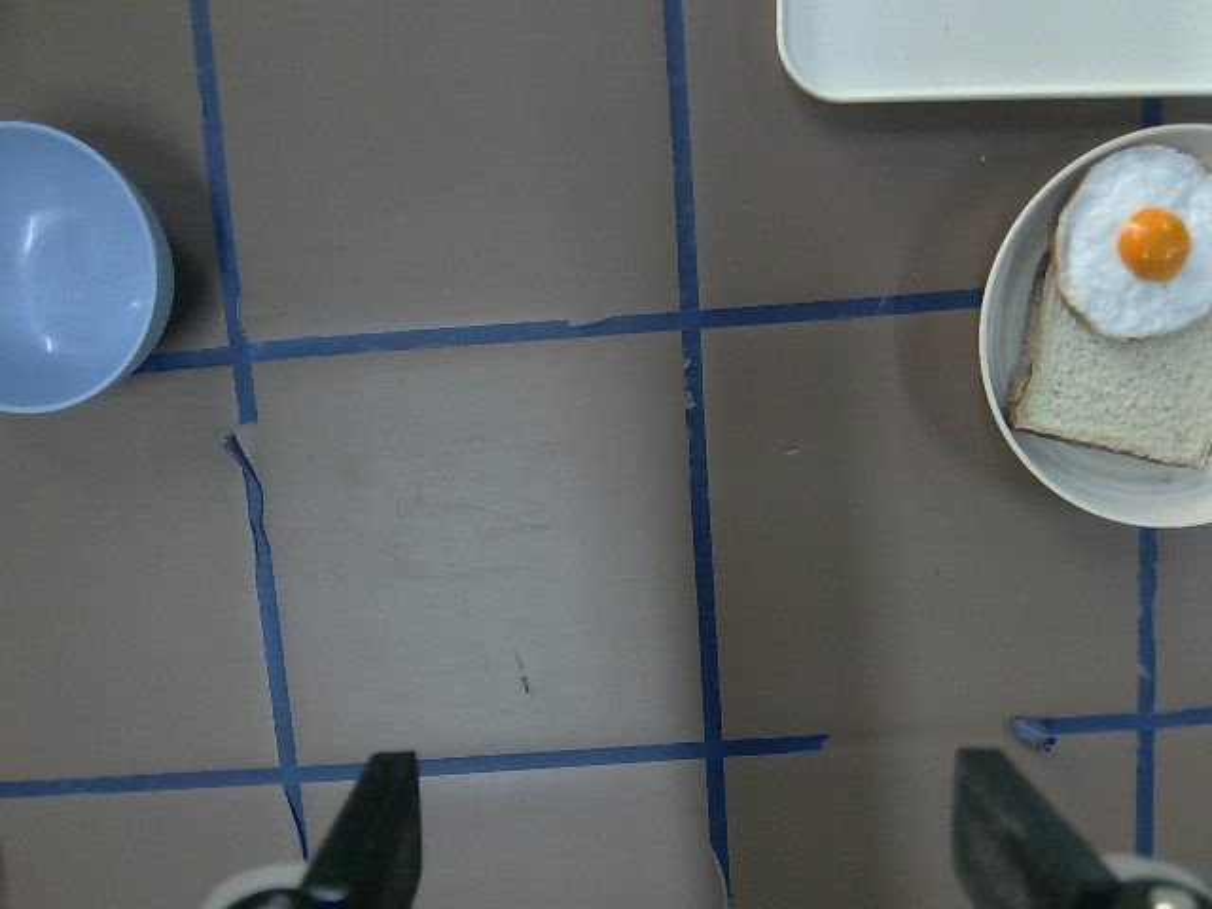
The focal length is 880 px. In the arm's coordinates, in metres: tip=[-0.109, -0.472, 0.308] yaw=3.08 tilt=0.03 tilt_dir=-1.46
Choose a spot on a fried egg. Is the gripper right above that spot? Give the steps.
Fried egg: at (1133, 228)
Going straight down, the gripper lands at: (641, 514)
Gap right in the picture ≈ 0.238 m
Gap up in the picture ≈ 0.141 m
Picture right, in the arm's axes = (cos(yaw), sin(yaw)) = (cos(3.08), sin(3.08)) = (-0.998, 0.062)
Picture up, in the arm's axes = (-sin(yaw), cos(yaw)) = (-0.062, -0.998)
Move = gap right * picture right + gap up * picture up = 0.238 * (-0.998, 0.062) + 0.141 * (-0.062, -0.998) = (-0.246, -0.126) m
Goal = tip + move = (-0.109, -0.472) + (-0.246, -0.126) = (-0.355, -0.598) m
Length of the move = sqrt((-0.246)^2 + (-0.126)^2) = 0.276 m
Lined up (within 0.02 m)? 0.276 >= 0.02, so no
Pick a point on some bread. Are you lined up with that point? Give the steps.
Bread: at (1091, 389)
Going straight down, the gripper lands at: (641, 514)
Gap right in the picture ≈ 0.226 m
Gap up in the picture ≈ 0.063 m
Picture right, in the arm's axes = (cos(yaw), sin(yaw)) = (cos(3.08), sin(3.08)) = (-0.998, 0.062)
Picture up, in the arm's axes = (-sin(yaw), cos(yaw)) = (-0.062, -0.998)
Move = gap right * picture right + gap up * picture up = 0.226 * (-0.998, 0.062) + 0.063 * (-0.062, -0.998) = (-0.229, -0.049) m
Goal = tip + move = (-0.109, -0.472) + (-0.229, -0.049) = (-0.338, -0.521) m
Length of the move = sqrt((-0.229)^2 + (-0.049)^2) = 0.234 m
Lined up (within 0.02 m)? 0.234 >= 0.02, so no
